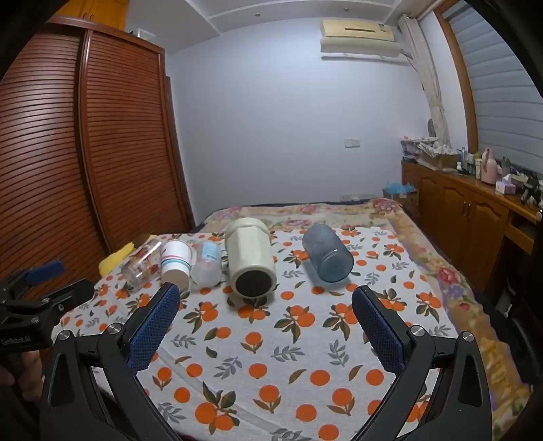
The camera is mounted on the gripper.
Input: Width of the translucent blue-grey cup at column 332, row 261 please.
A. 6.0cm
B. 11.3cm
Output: A
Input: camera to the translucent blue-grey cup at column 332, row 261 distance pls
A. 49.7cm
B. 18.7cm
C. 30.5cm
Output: C
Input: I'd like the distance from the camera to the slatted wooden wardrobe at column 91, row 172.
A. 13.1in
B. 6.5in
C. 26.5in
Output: C
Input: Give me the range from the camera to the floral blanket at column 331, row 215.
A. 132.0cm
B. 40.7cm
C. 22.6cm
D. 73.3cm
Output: A
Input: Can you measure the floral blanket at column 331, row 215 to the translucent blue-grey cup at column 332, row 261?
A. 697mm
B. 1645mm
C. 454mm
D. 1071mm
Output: D
